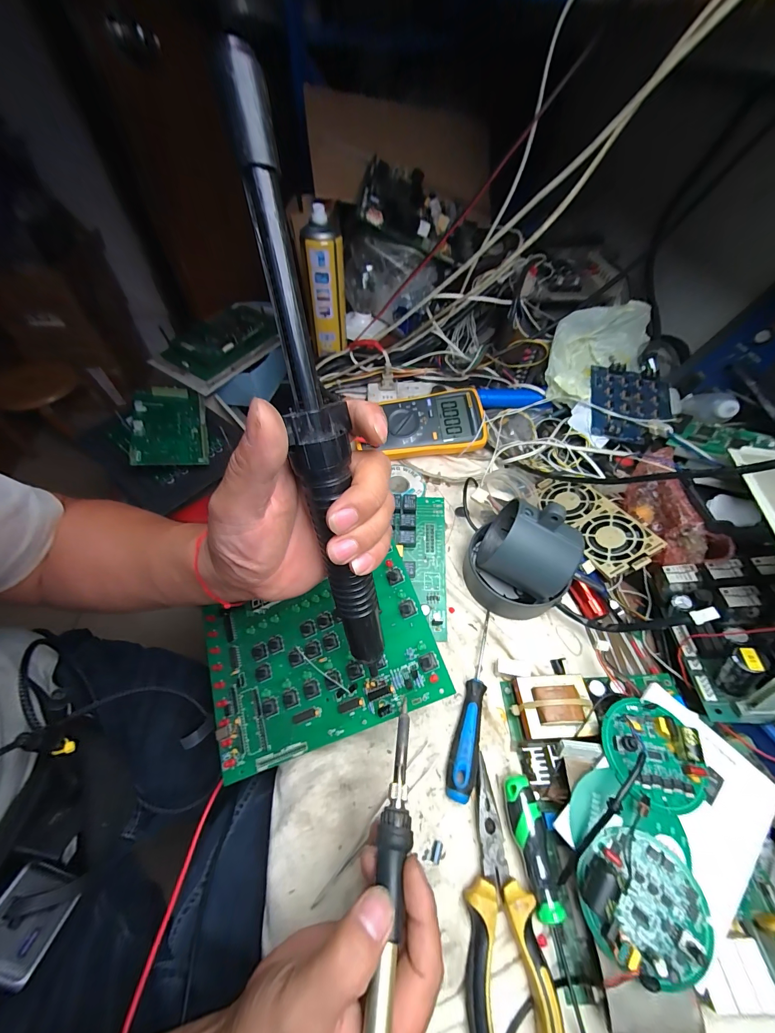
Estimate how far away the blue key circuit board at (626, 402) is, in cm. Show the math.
Edges: (591, 407), (671, 407)
True size parallel to the image plane: about 10.8 cm
Size in the image = 671 - 591 = 80 px
Focal length: about 350 px
Depth = focal length * true size / size in the image = 350 * 10.8 / 80 = 47.3 cm
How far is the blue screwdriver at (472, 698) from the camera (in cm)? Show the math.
Edges: (485, 612), (464, 804)
True size parallel to the image plane: about 17.8 cm
Size in the image = sqrt((485 - 464)^2 + (804 - 612)^2) = 193 px
Depth = focal length * true size / size in the image = 350 * 17.8 / 193 = 32.3 cm
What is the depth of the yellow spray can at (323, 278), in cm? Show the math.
Edges: (316, 200), (333, 353)
True size parallel to the image plane: about 25.6 cm
Size in the image = sqrt((333 - 316)^2 + (353 - 200)^2) = 154 px
Depth = focal length * true size / size in the image = 350 * 25.6 / 154 = 58.2 cm
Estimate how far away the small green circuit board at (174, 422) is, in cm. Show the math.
Edges: (131, 426), (206, 427)
True size parallel to the image plane: about 14.0 cm
Size in the image = sqrt((206 - 131)^2 + (427 - 426)^2) = 75 px
Depth = focal length * true size / size in the image = 350 * 14.0 / 75 = 65.3 cm
